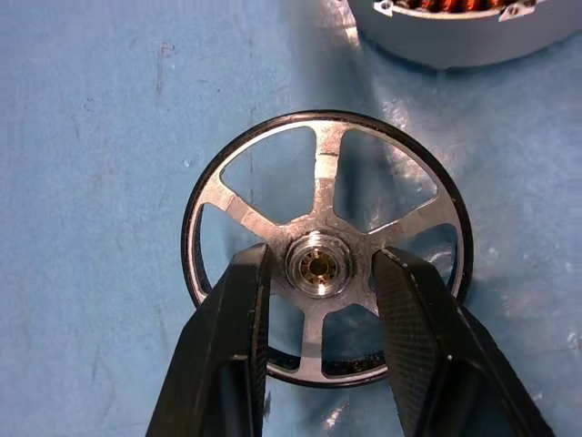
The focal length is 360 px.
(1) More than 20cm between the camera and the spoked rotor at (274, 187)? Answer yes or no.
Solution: no
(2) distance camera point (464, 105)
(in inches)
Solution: The depth is 4.7in.
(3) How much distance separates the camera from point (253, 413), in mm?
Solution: It's 70mm away.
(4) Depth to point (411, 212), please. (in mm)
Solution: Looks like 115mm.
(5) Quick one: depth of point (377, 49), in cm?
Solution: Looks like 13.4cm.
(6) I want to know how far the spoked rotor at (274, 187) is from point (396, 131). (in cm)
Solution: Somewhere around 4.7cm.
